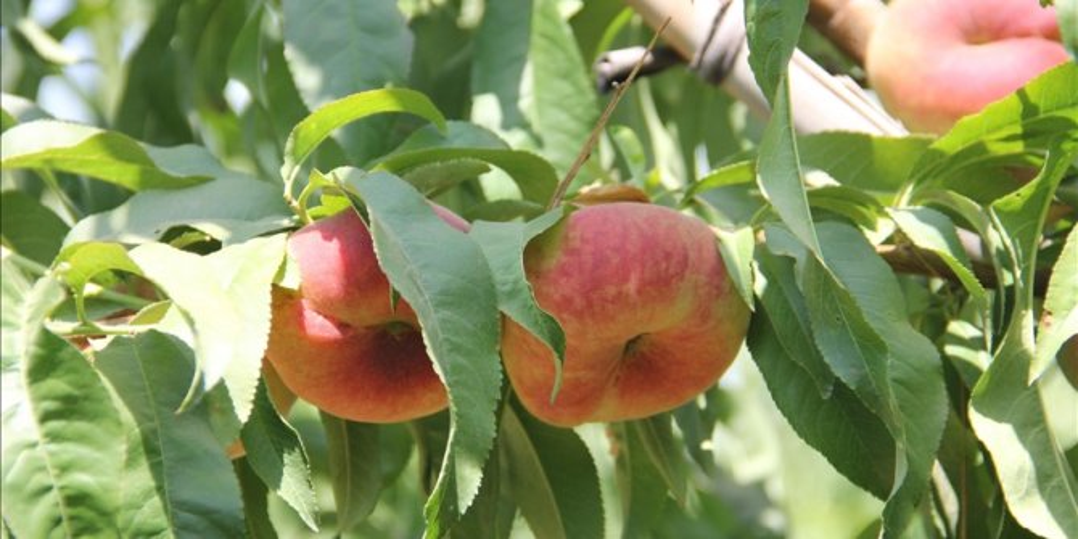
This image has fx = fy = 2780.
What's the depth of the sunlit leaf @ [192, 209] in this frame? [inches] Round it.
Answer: 32 in
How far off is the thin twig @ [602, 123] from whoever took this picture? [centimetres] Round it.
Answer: 81 cm
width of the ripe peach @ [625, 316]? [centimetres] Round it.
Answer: 7 cm
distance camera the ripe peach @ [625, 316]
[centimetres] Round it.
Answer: 78 cm
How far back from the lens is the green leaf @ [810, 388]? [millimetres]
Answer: 803 mm
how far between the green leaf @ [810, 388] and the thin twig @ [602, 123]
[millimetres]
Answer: 98 mm
